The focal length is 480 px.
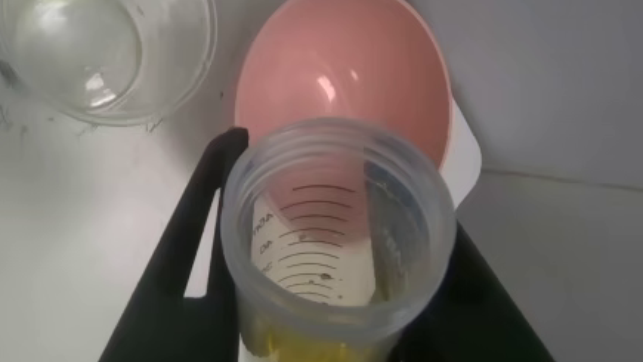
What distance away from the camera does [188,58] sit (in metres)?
0.288

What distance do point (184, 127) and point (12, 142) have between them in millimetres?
96

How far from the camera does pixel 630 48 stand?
29.4 centimetres

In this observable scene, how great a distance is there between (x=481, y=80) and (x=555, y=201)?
0.438ft

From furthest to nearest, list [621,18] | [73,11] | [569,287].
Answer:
[569,287] → [621,18] → [73,11]

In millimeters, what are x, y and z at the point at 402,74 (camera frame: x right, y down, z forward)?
(52, -70, 323)

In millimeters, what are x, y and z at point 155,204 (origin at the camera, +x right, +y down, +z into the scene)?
(-103, 15, 288)

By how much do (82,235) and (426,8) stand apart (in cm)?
28.9

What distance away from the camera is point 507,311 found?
8.3 cm

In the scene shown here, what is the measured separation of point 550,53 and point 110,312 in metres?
0.327

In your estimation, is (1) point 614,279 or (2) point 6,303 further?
(1) point 614,279

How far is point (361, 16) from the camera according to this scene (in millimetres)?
290

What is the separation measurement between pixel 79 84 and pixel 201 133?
79mm

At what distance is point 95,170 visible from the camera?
10.42 inches

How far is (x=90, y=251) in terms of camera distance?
0.269 m

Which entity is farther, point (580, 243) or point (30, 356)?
point (580, 243)

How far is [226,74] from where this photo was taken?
303 millimetres

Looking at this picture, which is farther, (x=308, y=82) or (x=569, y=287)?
(x=569, y=287)

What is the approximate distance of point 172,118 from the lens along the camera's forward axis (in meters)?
0.287

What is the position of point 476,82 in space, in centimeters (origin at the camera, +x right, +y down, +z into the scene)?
(12.2, -7.9, 39.5)

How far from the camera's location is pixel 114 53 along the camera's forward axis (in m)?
0.258

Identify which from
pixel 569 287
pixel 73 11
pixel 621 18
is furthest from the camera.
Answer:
pixel 569 287

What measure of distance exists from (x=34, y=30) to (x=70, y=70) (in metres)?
0.026
